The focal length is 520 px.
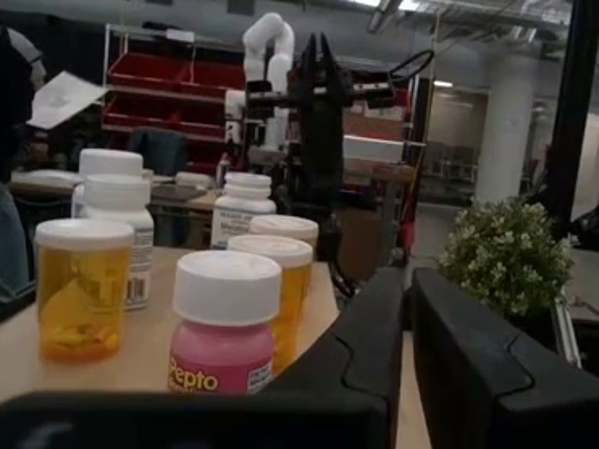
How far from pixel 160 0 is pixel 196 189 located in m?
3.191

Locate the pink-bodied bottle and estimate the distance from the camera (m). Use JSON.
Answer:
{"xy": [225, 333], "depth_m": 0.241}

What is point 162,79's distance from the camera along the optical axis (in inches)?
174.84

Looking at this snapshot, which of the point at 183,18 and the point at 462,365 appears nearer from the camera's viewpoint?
the point at 462,365

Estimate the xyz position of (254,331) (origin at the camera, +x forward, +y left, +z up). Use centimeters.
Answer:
(24.8, 2.0, -4.9)

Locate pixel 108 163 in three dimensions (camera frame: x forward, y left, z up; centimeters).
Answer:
(41.4, 14.2, 4.6)

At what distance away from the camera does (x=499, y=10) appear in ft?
15.072

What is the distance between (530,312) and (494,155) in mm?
4795

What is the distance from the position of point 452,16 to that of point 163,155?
2990 mm

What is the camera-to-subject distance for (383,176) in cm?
259.1

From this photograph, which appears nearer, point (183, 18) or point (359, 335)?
point (359, 335)

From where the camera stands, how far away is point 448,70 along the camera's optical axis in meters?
5.049

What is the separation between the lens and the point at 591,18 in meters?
0.691

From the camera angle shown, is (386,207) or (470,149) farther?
(470,149)

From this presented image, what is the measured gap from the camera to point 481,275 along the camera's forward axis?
24.28 inches

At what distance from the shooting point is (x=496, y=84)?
16.407ft

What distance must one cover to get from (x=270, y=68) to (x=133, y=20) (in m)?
3.058

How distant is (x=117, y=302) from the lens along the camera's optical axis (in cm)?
30.2
